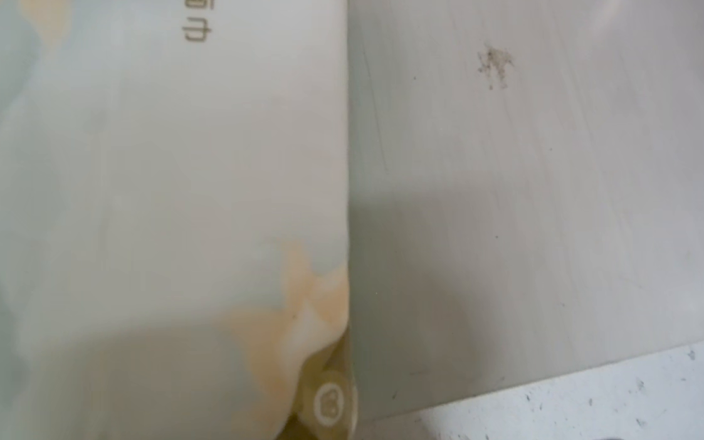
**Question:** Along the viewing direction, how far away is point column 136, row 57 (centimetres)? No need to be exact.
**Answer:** Estimated at 10 centimetres.

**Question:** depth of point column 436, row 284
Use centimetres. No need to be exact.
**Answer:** Depth: 13 centimetres.

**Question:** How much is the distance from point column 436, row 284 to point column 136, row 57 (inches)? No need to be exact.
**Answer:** 4 inches or so.

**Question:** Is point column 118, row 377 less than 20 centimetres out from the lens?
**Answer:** Yes.

